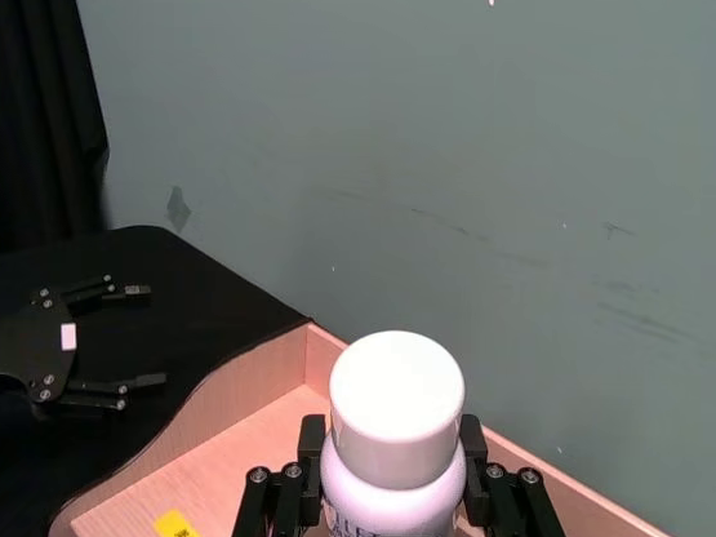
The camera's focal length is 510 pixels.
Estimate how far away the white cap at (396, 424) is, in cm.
13.0
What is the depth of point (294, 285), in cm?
64.1
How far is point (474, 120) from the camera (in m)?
0.412
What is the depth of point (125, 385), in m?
0.323
